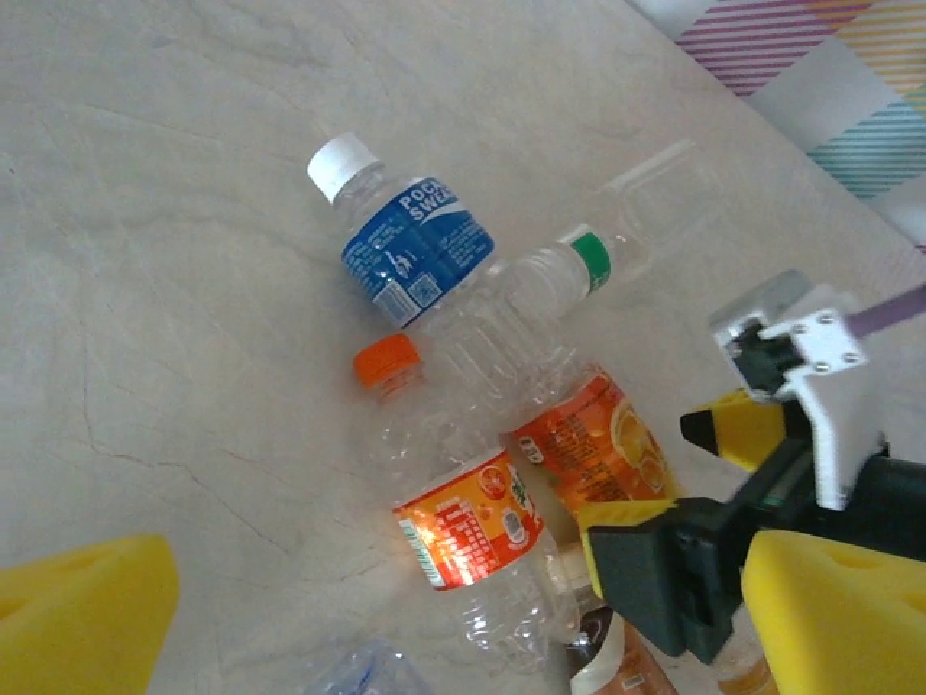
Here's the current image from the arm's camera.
How much jaw opening does the bottle seen at 465,510 require in centimetres? No need to be exact.
Answer:
6 centimetres
How big is the bottle seen at 465,510 along its longest side in centimetres? No need to be exact.
Answer:
15 centimetres
Tell me how far into the scene the orange cap sits, measured from the camera. (Unit: centimetres) No need to be exact.
Answer:
26 centimetres
From where this photo was taken, how far away is the bottle seen at 465,510 in centimetres? No need to be exact.
Answer:
24 centimetres
